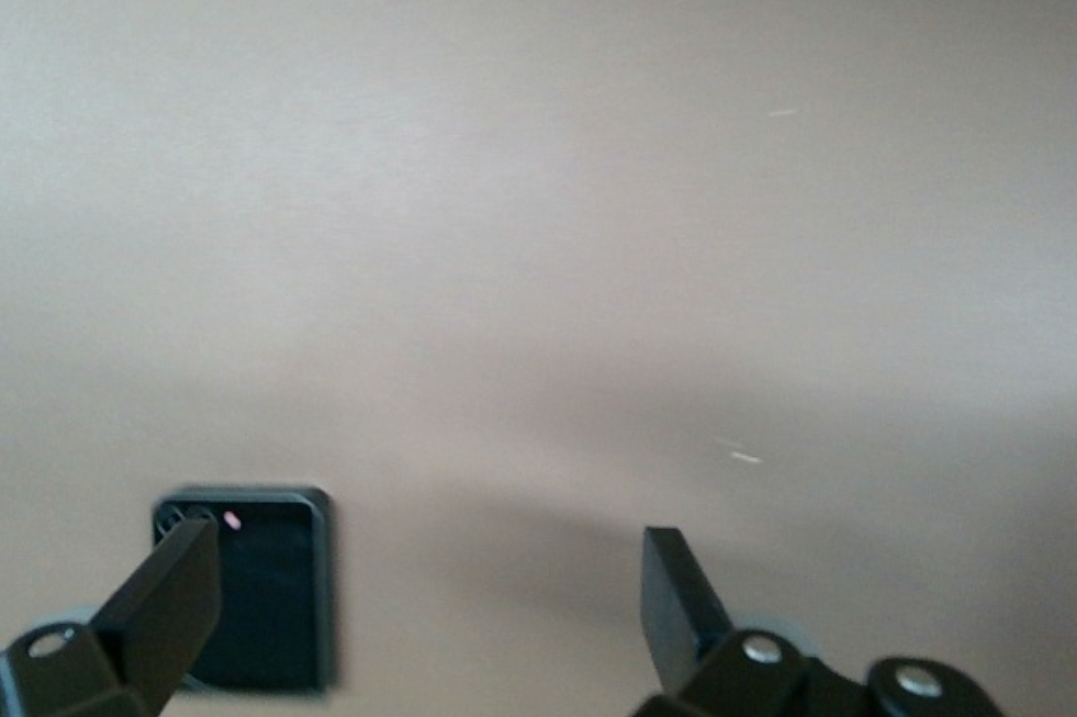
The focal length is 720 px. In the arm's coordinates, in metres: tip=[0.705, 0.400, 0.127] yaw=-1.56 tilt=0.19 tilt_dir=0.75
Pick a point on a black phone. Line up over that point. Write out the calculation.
Black phone: at (269, 643)
Going straight down, the gripper lands at: (496, 435)
Offset right in the picture ~ -0.096 m
Offset up in the picture ~ -0.088 m
Picture right, in the arm's axes = (cos(yaw), sin(yaw)) = (cos(-1.56), sin(-1.56)) = (0.011, -1.000)
Picture up, in the arm's axes = (-sin(yaw), cos(yaw)) = (1.000, 0.011)
Move = offset right * picture right + offset up * picture up = -0.096 * (0.011, -1.000) + (-0.088) * (1.000, 0.011) = (-0.089, 0.095) m
New position = tip + move = (0.705, 0.400) + (-0.089, 0.095) = (0.616, 0.495) m
Distance to move = sqrt((-0.089)**2 + 0.095**2) = 0.130 m
Lined up before moving (within 0.02 m)? 0.130 >= 0.02, so no
